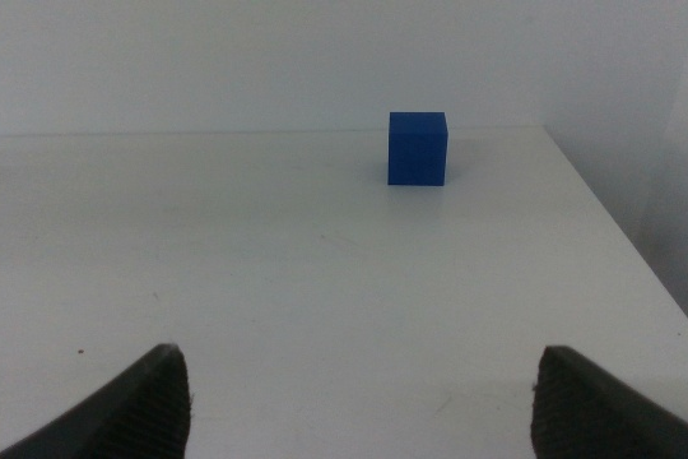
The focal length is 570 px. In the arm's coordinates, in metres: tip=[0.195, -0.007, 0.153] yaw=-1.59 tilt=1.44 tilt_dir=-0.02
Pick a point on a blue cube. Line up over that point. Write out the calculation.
Blue cube: at (418, 148)
Spot straight below the gripper: below the picture
Offset right in the picture ≈ 0.066 m
Offset up in the picture ≈ 0.384 m
Picture right, in the arm's axes = (cos(yaw), sin(yaw)) = (cos(-1.59), sin(-1.59)) = (-0.019, -1.000)
Picture up, in the arm's axes = (-sin(yaw), cos(yaw)) = (1.000, -0.019)
Move = offset right × picture right + offset up × picture up = 0.066 × (-0.019, -1.000) + 0.384 × (1.000, -0.019) = (0.383, -0.073) m
New position = tip + move = (0.195, -0.007) + (0.383, -0.073) = (0.578, -0.080) m
Length of the move = √(0.383² + (-0.073)²) = 0.390 m
Lined up before moving (within 0.02 m)? 0.390 ≥ 0.02, so no
